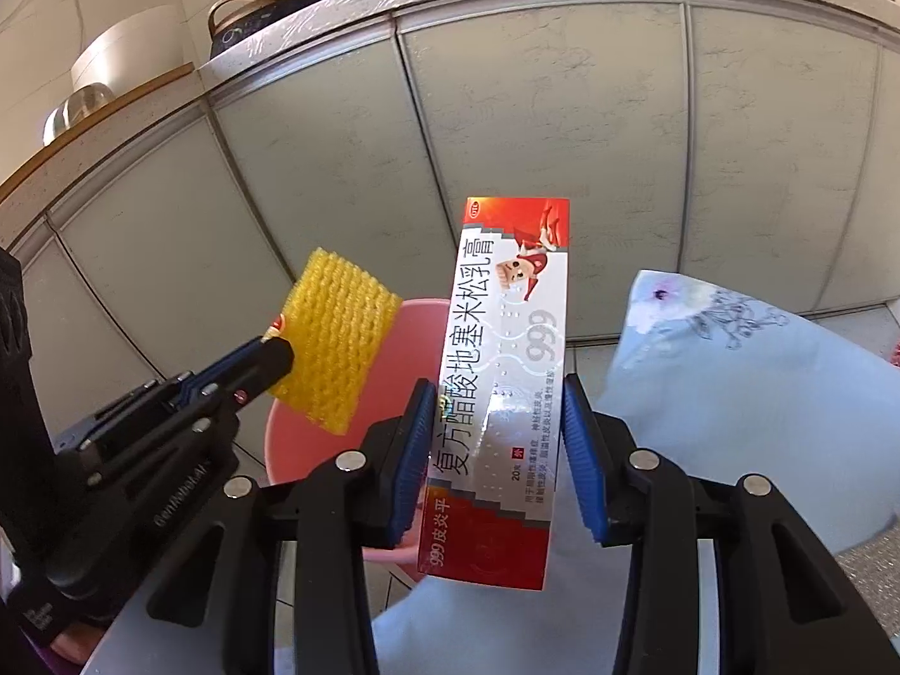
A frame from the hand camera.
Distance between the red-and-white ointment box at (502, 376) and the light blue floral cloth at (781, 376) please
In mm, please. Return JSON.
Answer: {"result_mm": 230}
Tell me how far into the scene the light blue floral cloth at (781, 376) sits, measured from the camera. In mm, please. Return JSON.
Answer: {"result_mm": 220}
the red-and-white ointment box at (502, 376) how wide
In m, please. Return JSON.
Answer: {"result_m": 0.038}
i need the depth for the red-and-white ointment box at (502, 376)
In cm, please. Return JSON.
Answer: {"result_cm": 11.7}
